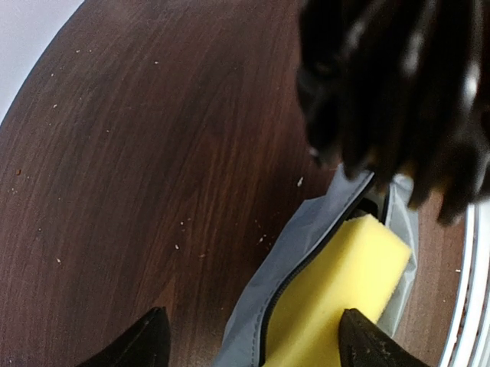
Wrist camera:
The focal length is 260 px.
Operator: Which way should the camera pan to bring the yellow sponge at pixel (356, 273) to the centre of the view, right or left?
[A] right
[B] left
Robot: A
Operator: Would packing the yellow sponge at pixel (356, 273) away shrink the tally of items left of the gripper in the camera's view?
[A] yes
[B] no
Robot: B
